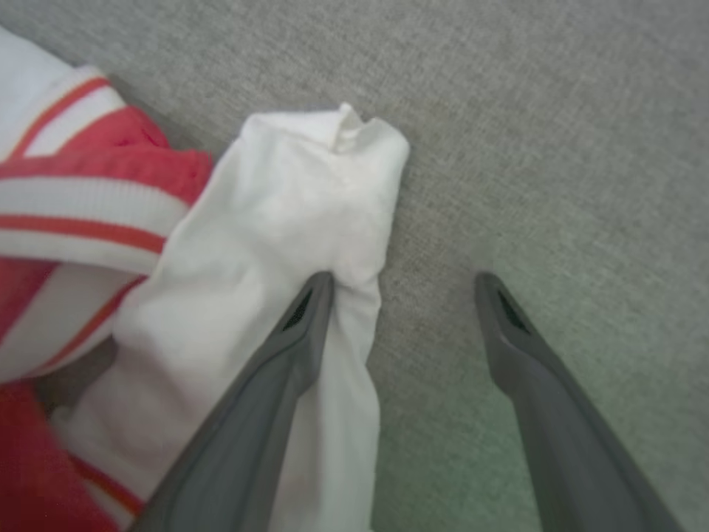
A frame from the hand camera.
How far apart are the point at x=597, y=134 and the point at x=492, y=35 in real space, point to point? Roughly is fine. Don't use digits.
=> four centimetres
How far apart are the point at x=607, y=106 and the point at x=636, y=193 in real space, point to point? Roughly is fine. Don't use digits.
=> three centimetres
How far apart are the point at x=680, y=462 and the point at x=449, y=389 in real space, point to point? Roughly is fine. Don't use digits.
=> eight centimetres
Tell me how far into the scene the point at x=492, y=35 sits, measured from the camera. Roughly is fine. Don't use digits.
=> nine centimetres
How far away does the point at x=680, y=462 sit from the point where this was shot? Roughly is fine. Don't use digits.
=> ten centimetres
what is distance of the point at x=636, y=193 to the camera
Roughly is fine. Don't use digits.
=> nine centimetres
